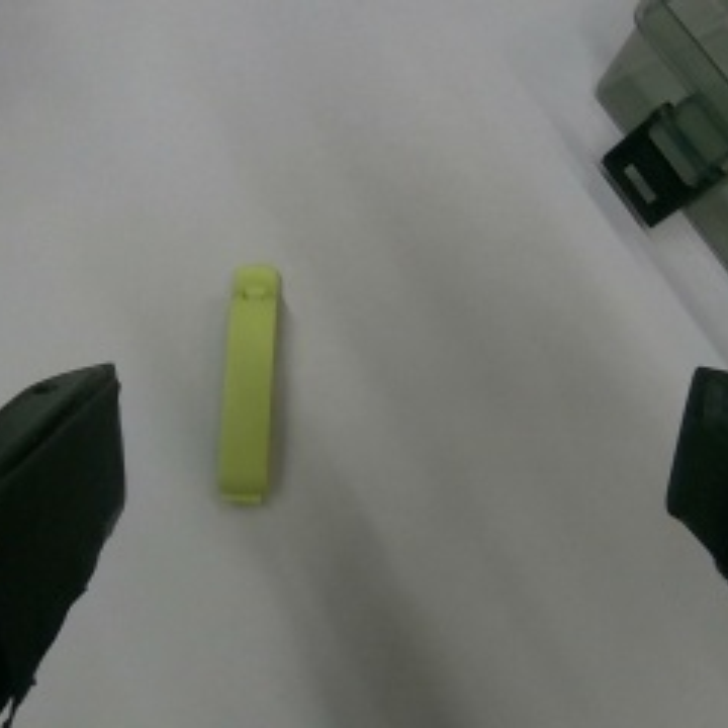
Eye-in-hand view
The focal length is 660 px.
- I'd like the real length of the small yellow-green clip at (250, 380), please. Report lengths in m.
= 0.068
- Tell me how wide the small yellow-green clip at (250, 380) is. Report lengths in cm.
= 1.4
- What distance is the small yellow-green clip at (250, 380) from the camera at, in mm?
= 176
